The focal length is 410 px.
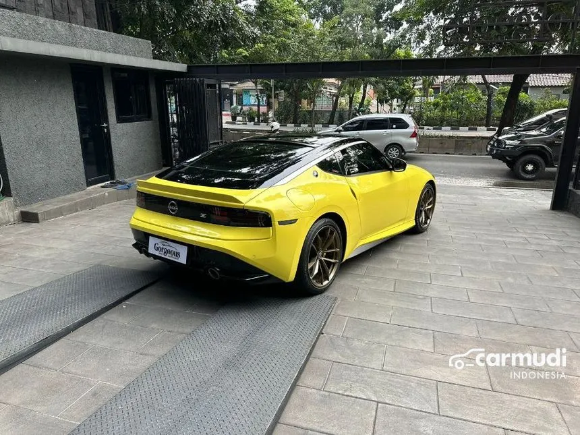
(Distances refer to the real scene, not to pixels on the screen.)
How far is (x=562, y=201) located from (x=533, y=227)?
1.83m

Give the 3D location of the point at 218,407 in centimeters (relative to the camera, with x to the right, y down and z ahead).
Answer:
(-39, 104, 224)

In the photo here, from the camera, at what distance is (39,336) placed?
2.92m

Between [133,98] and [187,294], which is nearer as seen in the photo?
[187,294]

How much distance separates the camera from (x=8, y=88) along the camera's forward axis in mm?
5973

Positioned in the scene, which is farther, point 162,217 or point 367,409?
point 162,217

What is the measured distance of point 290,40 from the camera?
67.9 ft

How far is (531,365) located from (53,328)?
337cm

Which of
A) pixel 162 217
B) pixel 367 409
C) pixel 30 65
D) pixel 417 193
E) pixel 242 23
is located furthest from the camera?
pixel 242 23

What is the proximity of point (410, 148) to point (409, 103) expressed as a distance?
64.2 ft

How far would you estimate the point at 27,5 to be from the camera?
7480 mm

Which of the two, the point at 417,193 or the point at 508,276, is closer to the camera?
the point at 508,276

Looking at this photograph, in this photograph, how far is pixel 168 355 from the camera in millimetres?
2760

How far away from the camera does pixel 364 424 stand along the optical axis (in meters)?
2.19

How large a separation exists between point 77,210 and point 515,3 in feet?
31.8

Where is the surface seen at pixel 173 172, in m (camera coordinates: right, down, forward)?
(-1.09, -0.42, 3.86)

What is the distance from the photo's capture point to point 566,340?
118 inches

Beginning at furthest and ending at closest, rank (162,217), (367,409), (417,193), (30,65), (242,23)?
(242,23) → (30,65) → (417,193) → (162,217) → (367,409)

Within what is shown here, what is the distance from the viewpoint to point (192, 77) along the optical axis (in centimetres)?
984

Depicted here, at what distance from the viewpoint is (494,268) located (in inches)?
174

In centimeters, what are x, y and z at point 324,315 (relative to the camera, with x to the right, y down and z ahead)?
(27, 78, 329)

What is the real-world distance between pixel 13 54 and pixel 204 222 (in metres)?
4.83

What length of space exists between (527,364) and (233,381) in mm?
1937
